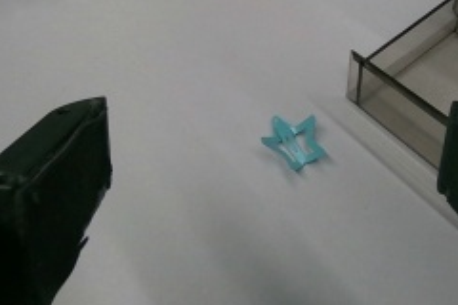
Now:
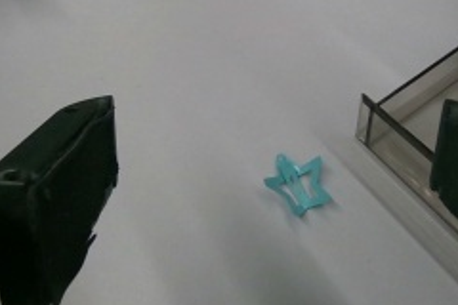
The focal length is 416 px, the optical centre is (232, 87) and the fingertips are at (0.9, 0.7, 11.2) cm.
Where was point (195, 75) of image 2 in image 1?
[189, 49]
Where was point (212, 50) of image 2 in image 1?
[204, 25]
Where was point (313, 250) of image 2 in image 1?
[312, 201]
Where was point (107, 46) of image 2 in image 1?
[102, 27]
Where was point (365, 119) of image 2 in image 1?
[354, 76]
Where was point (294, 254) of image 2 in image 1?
[294, 206]
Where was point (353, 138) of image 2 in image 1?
[344, 98]
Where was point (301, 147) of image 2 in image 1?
[294, 108]
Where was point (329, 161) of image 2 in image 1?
[322, 119]
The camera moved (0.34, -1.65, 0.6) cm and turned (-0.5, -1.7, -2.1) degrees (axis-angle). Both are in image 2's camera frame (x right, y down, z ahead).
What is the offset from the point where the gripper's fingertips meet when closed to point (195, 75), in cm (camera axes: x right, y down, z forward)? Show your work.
In image 1: (189, 49)
Lens distortion: small
Without the rotation = (189, 49) rotated by (0.5, 1.7, 2.1) degrees = (203, 44)
Shift in y = 44 - 75 = -31 px
Pixels from centre = 44 - 87 = -43 px
Depth = (focal length * move down - pixels from centre * move ahead) / shift = (416 * (-1.65) - (-43) * 0.6) / (-31) = (-686.4 - (-25.8)) / (-31) = -660.6 / (-31) = 21.3 cm
Right of the camera = (x - centre x) * depth / focal length = (195 - 232) * 21.3 / 416 = -1.9 cm
Down from the camera = (y - centre y) * depth / focal length = (75 - 87) * 21.3 / 416 = -0.6 cm
Offset = (right, down, depth) - fingertips = (-1.9, -0.6, 21.3) - (0.9, 0.7, 11.2) = (-2.8, -1.3, 10.1) cm
Is that point where the fingertips would close? no
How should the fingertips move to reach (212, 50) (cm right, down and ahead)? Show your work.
In image 1: (204, 25)
Lens distortion: small
Without the rotation = (204, 25) rotated by (0.5, 1.7, 2.1) degrees = (219, 21)
Shift in y = 21 - 50 = -29 px
Pixels from centre = 21 - 87 = -66 px
Depth = (focal length * move down - pixels from centre * move ahead) / shift = (416 * (-1.65) - (-66) * 0.6) / (-29) = (-686.4 - (-39.6)) / (-29) = -646.8 / (-29) = 22.3 cm
Right of the camera = (x - centre x) * depth / focal length = (212 - 232) * 22.3 / 416 = -1.1 cm
Down from the camera = (y - centre y) * depth / focal length = (50 - 87) * 22.3 / 416 = -2.0 cm
Offset = (right, down, depth) - fingertips = (-1.1, -2.0, 22.3) - (0.9, 0.7, 11.2) = (-2.0, -2.7, 11.1) cm
Is that point where the fingertips would close? no
